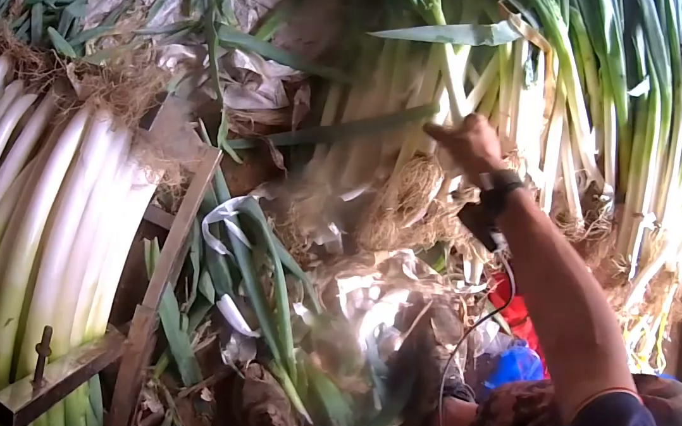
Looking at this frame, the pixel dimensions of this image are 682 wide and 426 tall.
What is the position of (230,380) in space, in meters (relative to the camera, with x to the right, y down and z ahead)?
(-0.196, 0.291, 0.619)

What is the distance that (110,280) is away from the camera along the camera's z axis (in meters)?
0.400

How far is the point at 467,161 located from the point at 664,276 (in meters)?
0.582

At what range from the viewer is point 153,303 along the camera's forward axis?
0.437 m

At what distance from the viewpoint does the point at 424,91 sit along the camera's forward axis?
60.0cm

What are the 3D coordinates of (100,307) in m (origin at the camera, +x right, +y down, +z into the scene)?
(-0.286, 0.107, 0.387)

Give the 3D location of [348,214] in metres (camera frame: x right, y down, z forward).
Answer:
(0.012, 0.002, 0.617)

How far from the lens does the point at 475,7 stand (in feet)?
1.933

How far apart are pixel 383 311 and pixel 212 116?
44.9 cm

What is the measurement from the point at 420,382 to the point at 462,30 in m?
0.591

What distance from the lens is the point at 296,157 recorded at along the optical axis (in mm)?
657

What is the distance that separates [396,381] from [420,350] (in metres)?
0.069

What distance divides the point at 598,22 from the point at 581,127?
231 mm

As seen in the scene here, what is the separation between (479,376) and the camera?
0.681 m

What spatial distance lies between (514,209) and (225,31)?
0.585 metres

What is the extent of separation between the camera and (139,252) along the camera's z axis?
607mm

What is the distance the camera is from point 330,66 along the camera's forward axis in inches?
26.48

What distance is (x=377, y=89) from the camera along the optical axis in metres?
0.647
